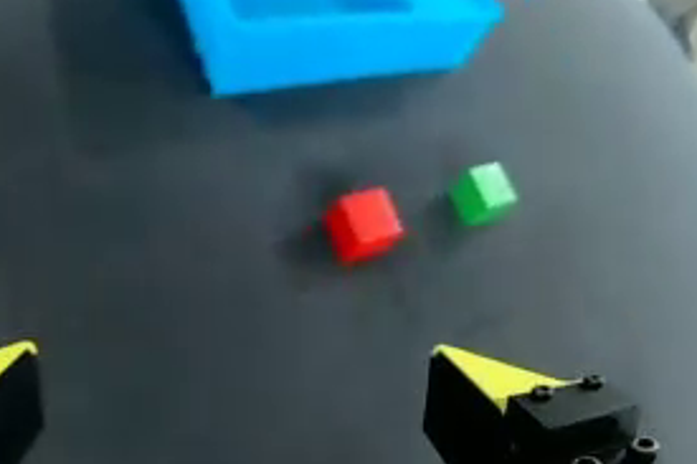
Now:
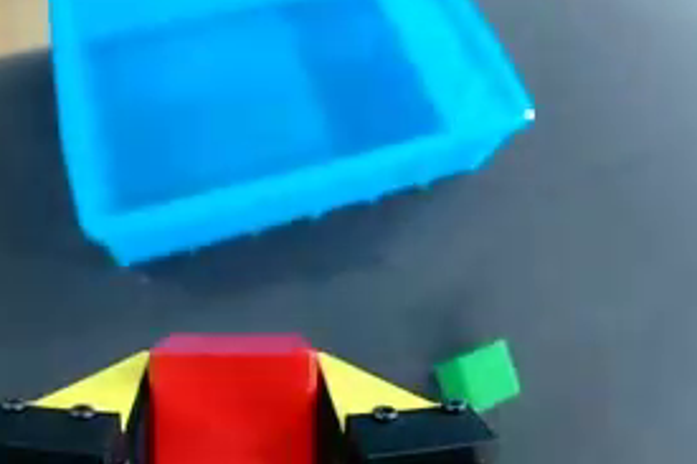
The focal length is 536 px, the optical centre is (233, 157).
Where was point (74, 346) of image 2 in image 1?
[172, 154]
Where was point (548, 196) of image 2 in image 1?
[507, 96]
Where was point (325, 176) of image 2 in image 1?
[377, 21]
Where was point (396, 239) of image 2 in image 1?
[406, 103]
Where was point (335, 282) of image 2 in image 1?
[368, 124]
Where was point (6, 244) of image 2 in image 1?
[106, 79]
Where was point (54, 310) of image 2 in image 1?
[153, 127]
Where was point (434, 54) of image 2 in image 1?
out of view
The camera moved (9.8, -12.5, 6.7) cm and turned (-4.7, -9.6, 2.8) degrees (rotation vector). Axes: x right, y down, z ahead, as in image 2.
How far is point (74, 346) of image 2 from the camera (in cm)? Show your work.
Match in image 1: (172, 154)
Lens distortion: too large to triangulate
Depth ≈ 25.5 cm
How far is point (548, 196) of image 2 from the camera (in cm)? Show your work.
Match in image 1: (507, 96)
Lens distortion: too large to triangulate
Depth ≈ 30.5 cm
